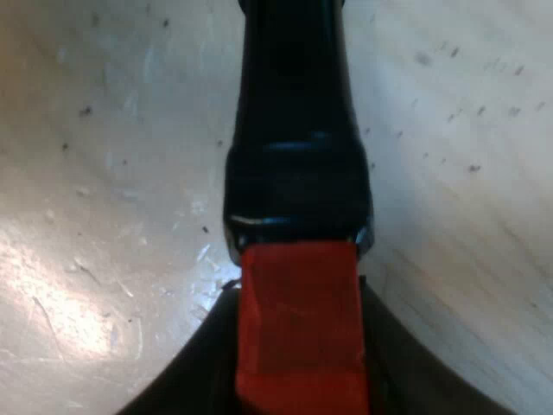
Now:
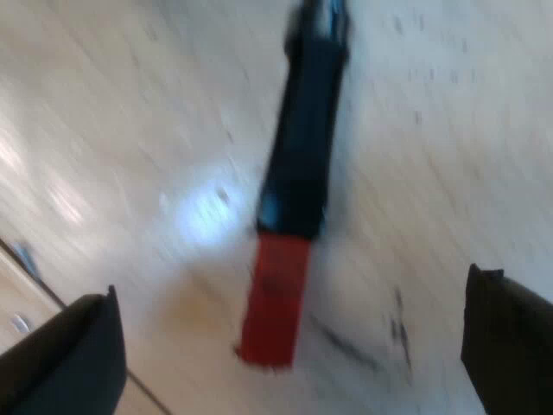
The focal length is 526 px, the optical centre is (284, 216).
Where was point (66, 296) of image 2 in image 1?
out of view
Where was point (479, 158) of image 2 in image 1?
out of view
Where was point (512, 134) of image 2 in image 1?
out of view
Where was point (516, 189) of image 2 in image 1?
out of view
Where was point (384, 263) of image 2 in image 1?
out of view
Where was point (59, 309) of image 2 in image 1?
out of view
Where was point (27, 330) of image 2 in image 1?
out of view
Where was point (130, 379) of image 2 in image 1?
out of view
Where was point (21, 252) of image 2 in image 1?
out of view
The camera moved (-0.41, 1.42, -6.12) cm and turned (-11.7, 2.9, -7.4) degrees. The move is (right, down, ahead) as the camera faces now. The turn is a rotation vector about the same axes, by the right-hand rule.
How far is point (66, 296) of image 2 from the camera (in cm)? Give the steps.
In image 1: out of view, so can't triangulate
Depth by eye ≈ 20.3 cm
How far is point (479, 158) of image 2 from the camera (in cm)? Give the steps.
In image 1: out of view, so can't triangulate
Depth by eye ≈ 21.1 cm
